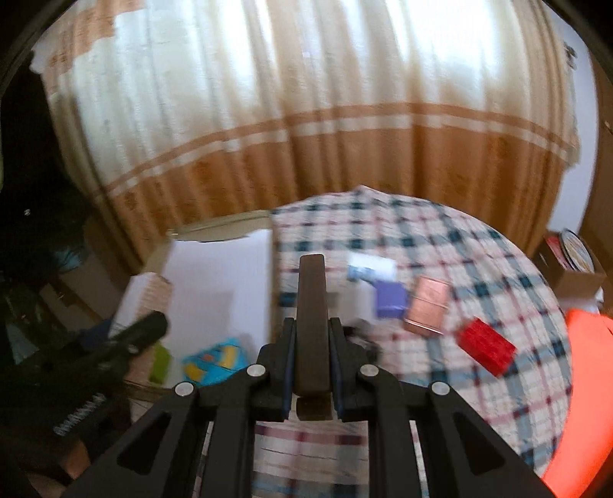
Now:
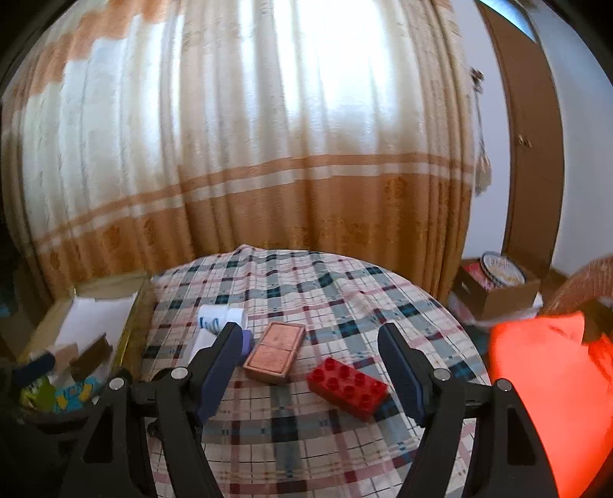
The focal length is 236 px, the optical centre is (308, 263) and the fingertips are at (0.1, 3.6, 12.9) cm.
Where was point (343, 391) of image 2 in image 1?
[488, 349]
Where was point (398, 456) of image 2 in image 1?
[516, 409]
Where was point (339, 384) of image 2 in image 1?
[485, 343]
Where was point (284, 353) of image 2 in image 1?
[438, 309]
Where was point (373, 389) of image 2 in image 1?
[507, 349]
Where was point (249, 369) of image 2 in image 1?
[408, 323]
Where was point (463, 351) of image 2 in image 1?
[560, 331]
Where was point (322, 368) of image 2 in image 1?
[471, 327]
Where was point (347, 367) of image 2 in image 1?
[489, 327]
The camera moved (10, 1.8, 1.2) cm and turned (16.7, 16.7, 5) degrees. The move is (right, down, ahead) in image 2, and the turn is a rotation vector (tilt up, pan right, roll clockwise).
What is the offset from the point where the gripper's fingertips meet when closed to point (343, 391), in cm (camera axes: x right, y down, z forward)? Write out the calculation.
Same point in image 1: (488, 349)
Lens distortion: too large to triangulate
Depth ≈ 16.3 cm
Right of the camera ≈ 2.7 cm
Down from the camera ≈ 9.9 cm
From the fingertips = (right, down, depth) - fingertips = (2.7, 9.9, 16.3) - (0.1, 3.6, 12.9) = (2.6, 6.3, 3.4) cm
Would the fingertips close on that exact spot? no
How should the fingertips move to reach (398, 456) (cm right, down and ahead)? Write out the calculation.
Same point in image 1: (516, 409)
Lens distortion: too large to triangulate
Depth ≈ 11.4 cm
Right of the camera ≈ 6.3 cm
Down from the camera ≈ 13.4 cm
From the fingertips = (right, down, depth) - fingertips = (6.3, 13.4, 11.4) - (0.1, 3.6, 12.9) = (6.2, 9.8, -1.5) cm
Would the fingertips close on that exact spot? no
